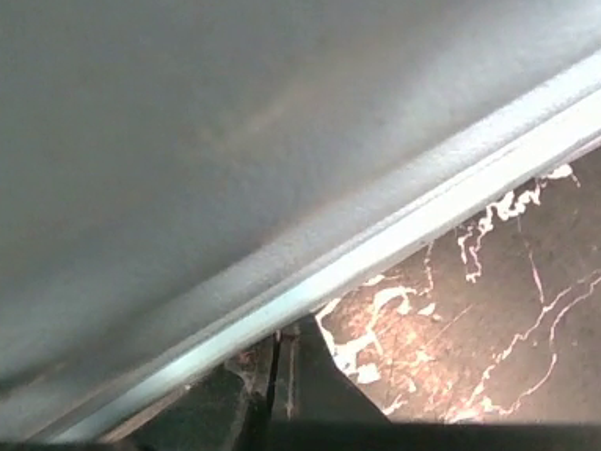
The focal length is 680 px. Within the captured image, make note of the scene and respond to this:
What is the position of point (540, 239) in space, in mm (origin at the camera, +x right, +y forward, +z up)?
(87, 243, -5)

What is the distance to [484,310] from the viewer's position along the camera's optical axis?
0.786ft

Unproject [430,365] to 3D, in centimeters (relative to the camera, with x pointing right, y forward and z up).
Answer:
(4.6, 23.7, -4.9)

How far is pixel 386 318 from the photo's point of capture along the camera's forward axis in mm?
239

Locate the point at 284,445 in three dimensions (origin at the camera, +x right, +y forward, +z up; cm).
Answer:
(-0.1, 4.3, -1.4)

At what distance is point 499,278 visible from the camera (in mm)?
241

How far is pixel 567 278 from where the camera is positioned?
0.241 m

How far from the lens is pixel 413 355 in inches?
9.35

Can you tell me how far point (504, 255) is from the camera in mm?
242

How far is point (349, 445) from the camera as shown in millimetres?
33

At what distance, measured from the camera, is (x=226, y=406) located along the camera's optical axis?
0.090 m

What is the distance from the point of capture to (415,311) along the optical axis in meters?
0.240
